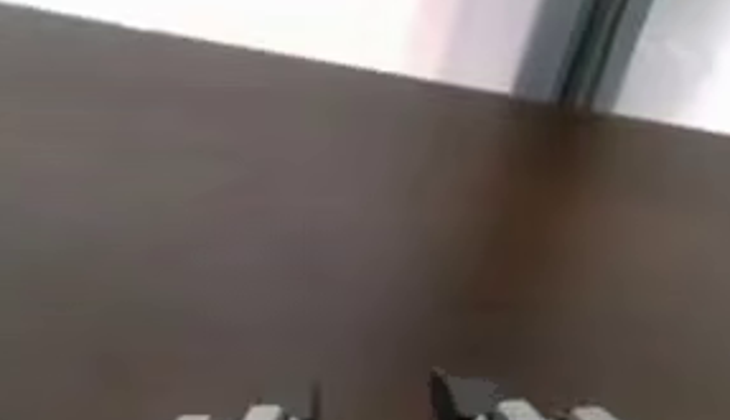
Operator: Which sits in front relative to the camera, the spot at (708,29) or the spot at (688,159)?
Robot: The spot at (688,159)
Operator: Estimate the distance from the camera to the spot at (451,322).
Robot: 37.1cm
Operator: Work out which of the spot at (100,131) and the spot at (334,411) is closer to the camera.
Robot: The spot at (334,411)
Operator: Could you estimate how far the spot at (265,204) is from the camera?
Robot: 42.7cm
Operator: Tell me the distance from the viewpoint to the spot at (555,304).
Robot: 39.3cm
